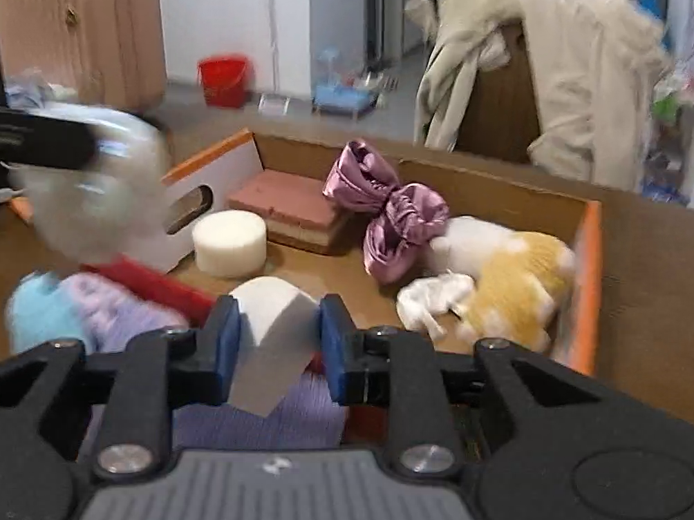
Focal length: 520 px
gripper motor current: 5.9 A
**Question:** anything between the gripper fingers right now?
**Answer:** Yes, a white piece with a pointed lower end is between the blue fingertips.

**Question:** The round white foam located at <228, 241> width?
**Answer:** I'd estimate 5.8 centimetres.

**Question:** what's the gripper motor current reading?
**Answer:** 5.9 A

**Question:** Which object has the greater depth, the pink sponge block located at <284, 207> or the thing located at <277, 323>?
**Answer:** Looks like the pink sponge block.

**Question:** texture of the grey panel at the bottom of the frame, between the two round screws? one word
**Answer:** ridged

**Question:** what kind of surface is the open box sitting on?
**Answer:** a brown tabletop

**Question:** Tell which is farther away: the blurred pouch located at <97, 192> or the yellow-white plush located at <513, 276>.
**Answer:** The yellow-white plush is further away.

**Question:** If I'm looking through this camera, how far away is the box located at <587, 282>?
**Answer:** Close to 26.8 centimetres.

